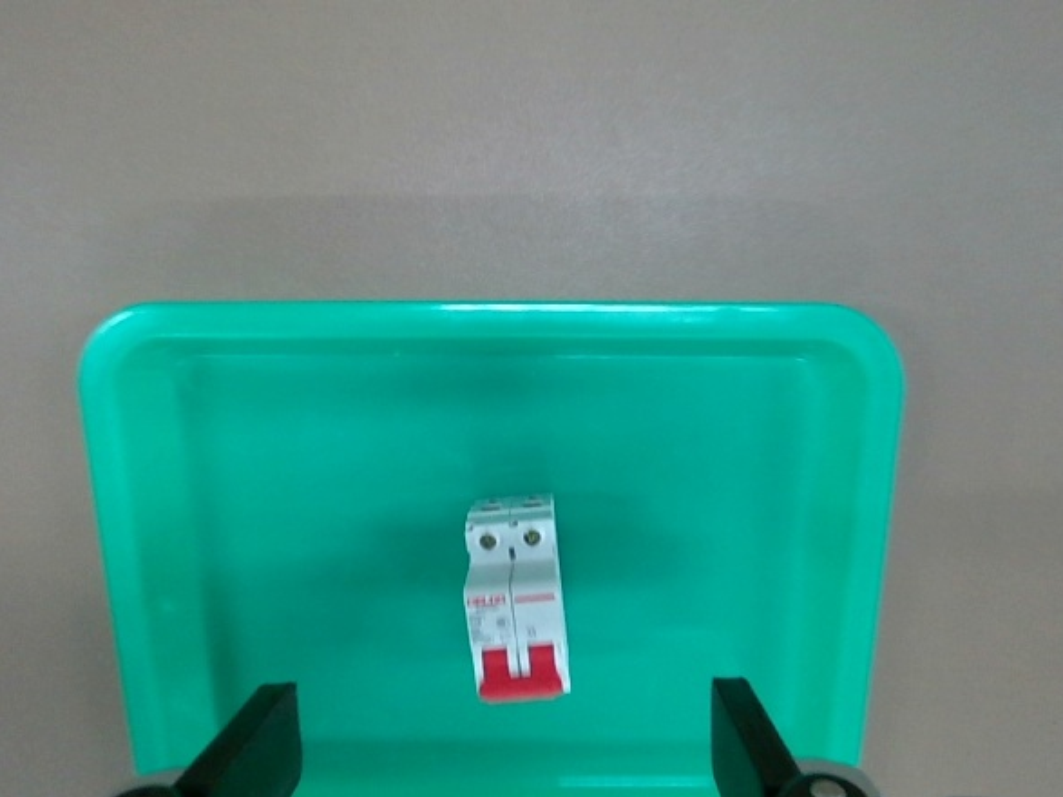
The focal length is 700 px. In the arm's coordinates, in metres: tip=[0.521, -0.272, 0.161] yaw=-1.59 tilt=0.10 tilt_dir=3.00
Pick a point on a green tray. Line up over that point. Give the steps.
Green tray: pixel (290, 453)
Where the gripper would land: (525, 517)
Error right in the picture ≈ -0.107 m
Error up in the picture ≈ 0.019 m
Picture right, in the arm's axes = (cos(yaw), sin(yaw)) = (cos(-1.59), sin(-1.59)) = (-0.019, -1.000)
Picture up, in the arm's axes = (-sin(yaw), cos(yaw)) = (1.000, -0.019)
Move = error right · picture right + error up · picture up = -0.107 · (-0.019, -1.000) + 0.019 · (1.000, -0.019) = (0.021, 0.107) m
Goal = tip + move = (0.521, -0.272) + (0.021, 0.107) = (0.542, -0.165) m
Length of the move = √(0.021² + 0.107²) = 0.109 m
Lined up already (within 0.02 m)? 0.109 ≥ 0.02, so no
